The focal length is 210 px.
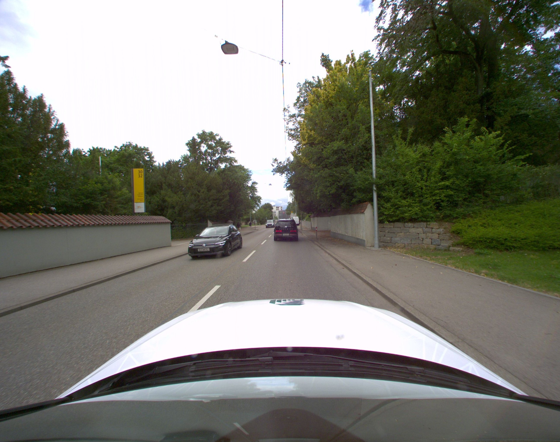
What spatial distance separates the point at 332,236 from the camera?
17.3m

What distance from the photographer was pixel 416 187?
921 cm

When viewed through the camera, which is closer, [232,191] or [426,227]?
[426,227]

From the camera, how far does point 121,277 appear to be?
6.52m

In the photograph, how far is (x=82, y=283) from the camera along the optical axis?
5717mm

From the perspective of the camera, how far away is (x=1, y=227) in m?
6.15

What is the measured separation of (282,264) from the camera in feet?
24.5

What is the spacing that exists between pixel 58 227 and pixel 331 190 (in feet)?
38.9

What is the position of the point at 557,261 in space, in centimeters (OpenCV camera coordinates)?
(730, 111, 558)

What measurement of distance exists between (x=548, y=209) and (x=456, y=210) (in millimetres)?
3238

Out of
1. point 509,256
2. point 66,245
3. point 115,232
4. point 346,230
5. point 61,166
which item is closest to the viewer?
point 509,256

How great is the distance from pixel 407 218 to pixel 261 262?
267 inches

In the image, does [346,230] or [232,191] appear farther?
[232,191]

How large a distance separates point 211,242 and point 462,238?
403 inches

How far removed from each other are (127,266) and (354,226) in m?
10.8

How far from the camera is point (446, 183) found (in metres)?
8.39

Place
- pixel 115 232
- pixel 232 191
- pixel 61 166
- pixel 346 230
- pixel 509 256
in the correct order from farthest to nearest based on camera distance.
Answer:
pixel 232 191 → pixel 346 230 → pixel 115 232 → pixel 61 166 → pixel 509 256

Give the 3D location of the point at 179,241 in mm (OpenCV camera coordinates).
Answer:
(-10770, 2164, 21541)

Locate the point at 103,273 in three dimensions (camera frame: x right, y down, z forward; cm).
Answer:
(-593, 173, 689)

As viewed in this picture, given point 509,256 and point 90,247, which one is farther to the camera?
point 90,247

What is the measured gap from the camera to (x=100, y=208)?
1057 centimetres

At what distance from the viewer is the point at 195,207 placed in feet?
72.8

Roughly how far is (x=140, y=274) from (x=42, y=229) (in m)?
4.01
